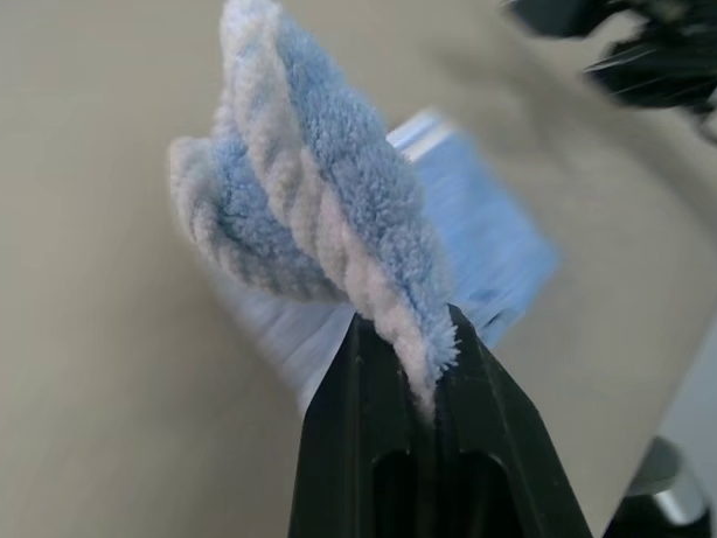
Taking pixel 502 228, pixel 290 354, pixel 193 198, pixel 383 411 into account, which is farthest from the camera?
pixel 502 228

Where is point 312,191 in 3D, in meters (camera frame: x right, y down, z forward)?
(-0.007, -0.012, 0.071)

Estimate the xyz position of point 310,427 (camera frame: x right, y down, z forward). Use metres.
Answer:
(-0.007, 0.022, 0.062)

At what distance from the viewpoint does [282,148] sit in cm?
7.2

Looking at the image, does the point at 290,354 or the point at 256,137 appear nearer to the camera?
the point at 256,137

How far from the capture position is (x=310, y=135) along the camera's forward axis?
0.071 metres

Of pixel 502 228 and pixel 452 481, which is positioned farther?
pixel 502 228

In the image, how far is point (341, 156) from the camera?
0.071 metres

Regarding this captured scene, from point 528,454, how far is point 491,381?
1.1 cm

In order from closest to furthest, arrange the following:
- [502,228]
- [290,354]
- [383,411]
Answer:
1. [383,411]
2. [290,354]
3. [502,228]

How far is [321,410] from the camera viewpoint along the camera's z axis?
0.063 m

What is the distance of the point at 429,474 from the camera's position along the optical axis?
0.065 meters

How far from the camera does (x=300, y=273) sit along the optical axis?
3.50 inches

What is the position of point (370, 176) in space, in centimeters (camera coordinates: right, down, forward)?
(0.2, -1.4, 7.2)

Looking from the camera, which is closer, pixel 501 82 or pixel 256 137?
pixel 256 137

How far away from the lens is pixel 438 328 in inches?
2.73

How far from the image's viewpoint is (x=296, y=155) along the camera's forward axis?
0.071 metres

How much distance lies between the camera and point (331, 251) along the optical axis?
0.236 ft
